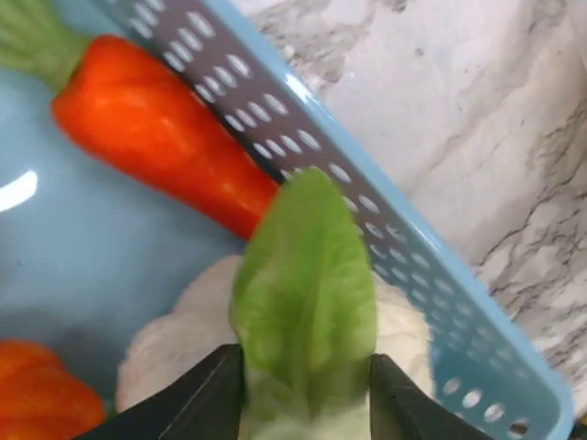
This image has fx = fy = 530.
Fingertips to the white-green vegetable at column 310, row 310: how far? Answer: 1.9 cm
